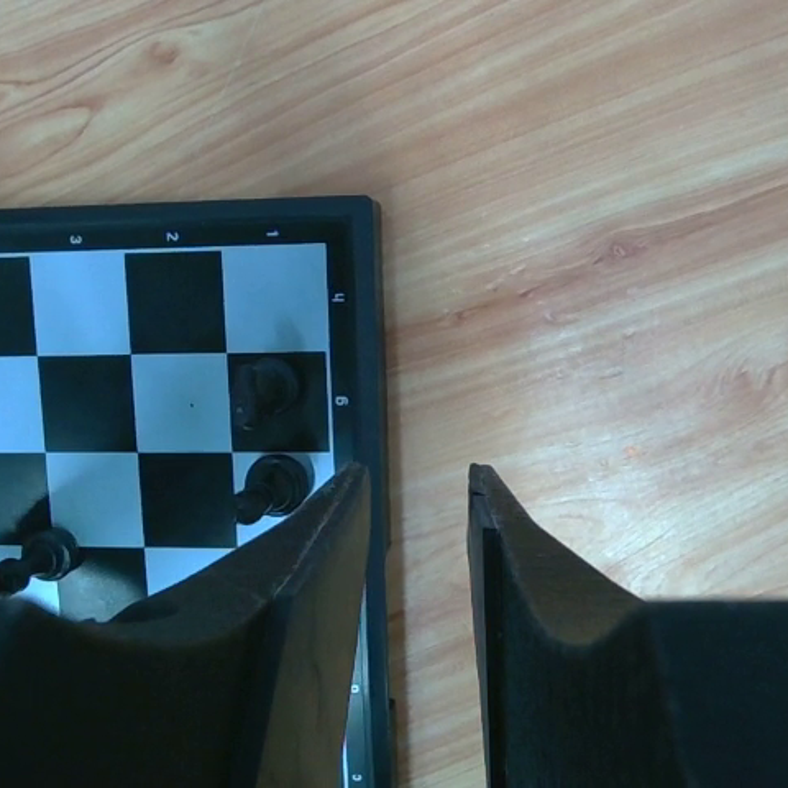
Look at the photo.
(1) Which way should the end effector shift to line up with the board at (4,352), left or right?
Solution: left
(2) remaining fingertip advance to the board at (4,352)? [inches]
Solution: 2.9
